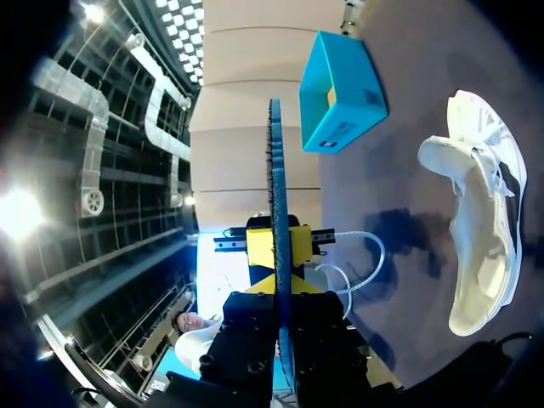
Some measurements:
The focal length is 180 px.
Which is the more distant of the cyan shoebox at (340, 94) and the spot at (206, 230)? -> spot at (206, 230)
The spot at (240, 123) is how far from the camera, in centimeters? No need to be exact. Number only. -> 166
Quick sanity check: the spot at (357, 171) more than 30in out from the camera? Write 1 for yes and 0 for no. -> 0
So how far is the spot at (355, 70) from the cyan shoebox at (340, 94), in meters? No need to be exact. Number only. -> 0.12
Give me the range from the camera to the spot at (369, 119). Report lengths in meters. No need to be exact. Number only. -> 0.37
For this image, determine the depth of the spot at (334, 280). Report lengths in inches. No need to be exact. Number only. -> 29
